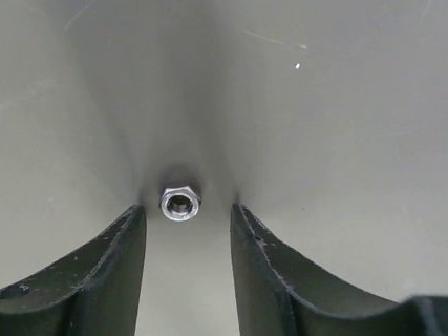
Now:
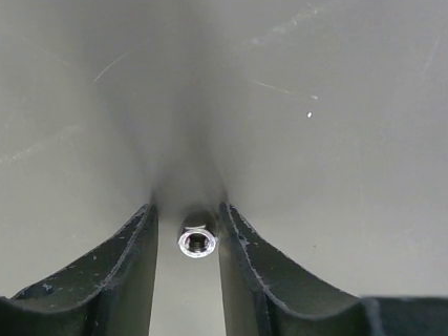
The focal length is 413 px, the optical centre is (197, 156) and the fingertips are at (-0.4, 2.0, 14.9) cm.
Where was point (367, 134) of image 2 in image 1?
[361, 90]
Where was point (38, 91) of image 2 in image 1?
[4, 41]
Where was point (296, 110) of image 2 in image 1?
[284, 61]
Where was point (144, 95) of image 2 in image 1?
[120, 45]
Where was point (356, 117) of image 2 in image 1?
[348, 69]
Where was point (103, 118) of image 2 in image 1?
[76, 71]
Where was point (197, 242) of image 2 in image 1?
[181, 205]
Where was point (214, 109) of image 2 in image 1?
[196, 61]
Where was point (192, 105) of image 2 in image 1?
[172, 57]
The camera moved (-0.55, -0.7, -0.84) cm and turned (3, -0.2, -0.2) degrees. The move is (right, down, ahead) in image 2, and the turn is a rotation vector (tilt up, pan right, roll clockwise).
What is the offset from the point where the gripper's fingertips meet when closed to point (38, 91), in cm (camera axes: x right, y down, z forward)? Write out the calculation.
Match in image 1: (4, 41)
Lens distortion: small
Without the rotation = (4, 41) rotated by (-3, 0.2, 0.2) degrees = (9, 63)
Disparity in x = 9 - 38 = -29 px
Pixels from centre = 9 - 197 = -188 px
Depth = (focal length * move right - pixels from centre * move ahead) / disparity = (413 * (-0.55) - (-188) * (-0.84)) / (-29) = (-227.15 - 157.92) / (-29) = -385.07 / (-29) = 13.3 cm
Right of the camera = (x - centre x) * depth / focal length = (38 - 197) * 13.3 / 413 = -5.1 cm
Down from the camera = (y - centre y) * depth / focal length = (91 - 156) * 13.3 / 413 = -2.1 cm
From the fingertips = (right, down, depth) - fingertips = (-5.1, -2.1, 13.3) - (-0.4, 2.0, 14.9) = (-4.7, -4.1, -1.6) cm
Is that point where the fingertips would close? no
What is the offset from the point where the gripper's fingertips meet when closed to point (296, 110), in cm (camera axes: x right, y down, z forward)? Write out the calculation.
Match in image 1: (284, 61)
Lens distortion: small
Without the rotation = (284, 61) rotated by (-3, 0.2, 0.2) degrees = (285, 84)
Disparity in y = 84 - 110 = -26 px
Pixels from centre = 84 - 156 = -72 px
Depth = (focal length * move down - pixels from centre * move ahead) / disparity = (413 * (-0.7) - (-72) * (-0.84)) / (-26) = (-289.1 - 60.48) / (-26) = -349.58 / (-26) = 13.4 cm
Right of the camera = (x - centre x) * depth / focal length = (296 - 197) * 13.4 / 413 = 3.2 cm
Down from the camera = (y - centre y) * depth / focal length = (110 - 156) * 13.4 / 413 = -1.5 cm
From the fingertips = (right, down, depth) - fingertips = (3.2, -1.5, 13.4) - (-0.4, 2.0, 14.9) = (3.6, -3.5, -1.5) cm
Is that point where the fingertips would close? no
